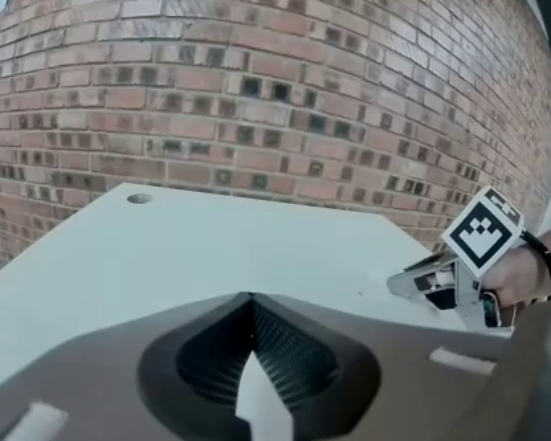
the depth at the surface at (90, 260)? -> approx. 20.2 cm
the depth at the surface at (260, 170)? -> approx. 51.8 cm
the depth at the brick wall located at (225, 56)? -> approx. 36.8 cm
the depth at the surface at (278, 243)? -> approx. 36.7 cm
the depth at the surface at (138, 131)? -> approx. 40.2 cm
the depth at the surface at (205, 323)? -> approx. 7.5 cm
